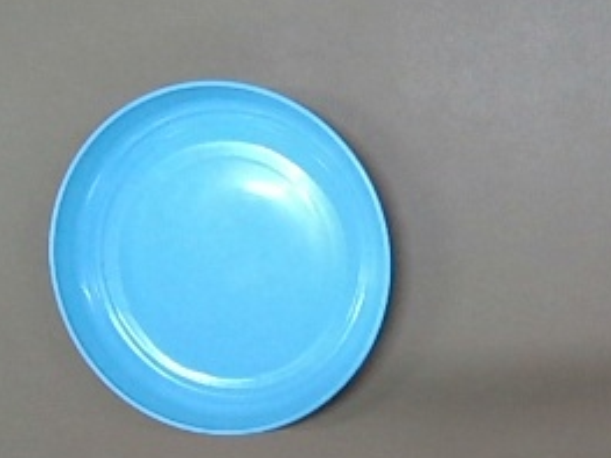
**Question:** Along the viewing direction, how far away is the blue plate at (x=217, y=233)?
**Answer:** 52.1 cm

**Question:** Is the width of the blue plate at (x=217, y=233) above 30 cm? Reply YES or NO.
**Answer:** NO

